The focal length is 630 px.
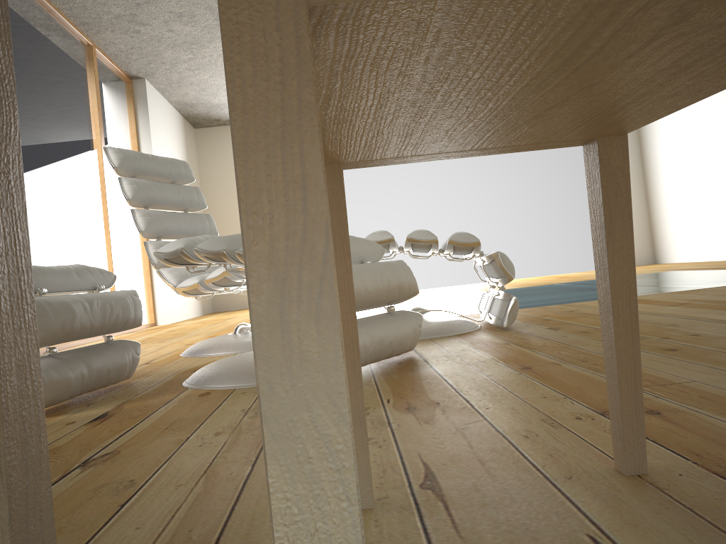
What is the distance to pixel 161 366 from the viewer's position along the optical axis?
7.97 ft

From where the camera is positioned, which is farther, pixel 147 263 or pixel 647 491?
pixel 147 263

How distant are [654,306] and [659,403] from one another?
1.81 meters

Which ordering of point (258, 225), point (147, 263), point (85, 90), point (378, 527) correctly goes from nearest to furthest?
point (258, 225), point (378, 527), point (85, 90), point (147, 263)

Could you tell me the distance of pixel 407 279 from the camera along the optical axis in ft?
6.21

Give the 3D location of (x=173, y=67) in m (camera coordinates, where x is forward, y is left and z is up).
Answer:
(6.03, 1.82, 1.78)

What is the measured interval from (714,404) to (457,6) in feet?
3.06

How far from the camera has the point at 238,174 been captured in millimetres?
277

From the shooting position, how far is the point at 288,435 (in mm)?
274

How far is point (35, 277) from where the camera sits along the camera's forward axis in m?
1.68

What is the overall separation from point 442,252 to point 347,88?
6.93ft

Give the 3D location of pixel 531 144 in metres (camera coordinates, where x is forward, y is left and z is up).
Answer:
(0.69, -0.19, 0.12)

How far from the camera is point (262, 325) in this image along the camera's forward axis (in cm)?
28

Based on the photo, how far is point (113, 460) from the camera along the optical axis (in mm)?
1055

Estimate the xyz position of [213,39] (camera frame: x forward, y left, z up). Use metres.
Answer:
(5.46, 1.30, 1.86)

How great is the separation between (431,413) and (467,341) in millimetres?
1057

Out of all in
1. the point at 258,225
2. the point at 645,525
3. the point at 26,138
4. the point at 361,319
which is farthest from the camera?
the point at 26,138

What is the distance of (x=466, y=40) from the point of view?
35 centimetres

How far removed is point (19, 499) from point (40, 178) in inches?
164

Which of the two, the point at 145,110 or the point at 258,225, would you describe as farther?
the point at 145,110

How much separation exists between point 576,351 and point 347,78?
4.80 ft

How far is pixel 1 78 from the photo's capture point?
17.3 inches

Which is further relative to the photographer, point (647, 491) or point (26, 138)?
point (26, 138)
